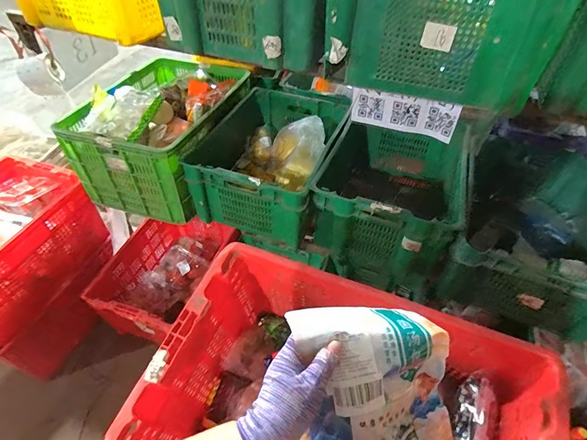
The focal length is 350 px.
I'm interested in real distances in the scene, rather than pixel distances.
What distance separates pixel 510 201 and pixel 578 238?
22.4 cm

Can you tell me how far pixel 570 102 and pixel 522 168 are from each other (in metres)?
0.624

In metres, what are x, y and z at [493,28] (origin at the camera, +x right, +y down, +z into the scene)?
(0.316, -0.303, 0.560)

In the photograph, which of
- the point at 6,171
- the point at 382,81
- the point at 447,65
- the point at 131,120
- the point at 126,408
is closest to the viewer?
the point at 126,408

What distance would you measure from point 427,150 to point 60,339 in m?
1.608

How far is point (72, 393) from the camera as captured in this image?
1.451 meters

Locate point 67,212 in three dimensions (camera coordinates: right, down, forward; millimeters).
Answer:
(-802, -27, 1256)

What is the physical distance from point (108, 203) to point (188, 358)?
86.7 cm

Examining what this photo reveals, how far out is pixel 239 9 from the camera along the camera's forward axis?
0.744 m

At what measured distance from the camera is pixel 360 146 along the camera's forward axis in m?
1.379

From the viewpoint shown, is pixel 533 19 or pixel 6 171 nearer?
pixel 533 19

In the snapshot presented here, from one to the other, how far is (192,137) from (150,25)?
1.015 ft

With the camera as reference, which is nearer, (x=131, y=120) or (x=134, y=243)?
(x=131, y=120)

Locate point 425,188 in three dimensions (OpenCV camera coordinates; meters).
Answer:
(0.510, -0.122, 1.372)

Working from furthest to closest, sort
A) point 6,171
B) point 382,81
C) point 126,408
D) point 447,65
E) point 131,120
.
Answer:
point 6,171, point 131,120, point 382,81, point 447,65, point 126,408

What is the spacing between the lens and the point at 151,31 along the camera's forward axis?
89.9 cm

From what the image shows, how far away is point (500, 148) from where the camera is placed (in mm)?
1187

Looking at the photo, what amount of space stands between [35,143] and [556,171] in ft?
7.908

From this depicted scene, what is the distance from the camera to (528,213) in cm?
115.1

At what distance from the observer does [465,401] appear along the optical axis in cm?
62.6

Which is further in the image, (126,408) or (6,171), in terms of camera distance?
(6,171)

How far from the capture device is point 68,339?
4.697 ft

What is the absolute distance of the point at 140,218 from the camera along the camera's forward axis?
6.697 feet
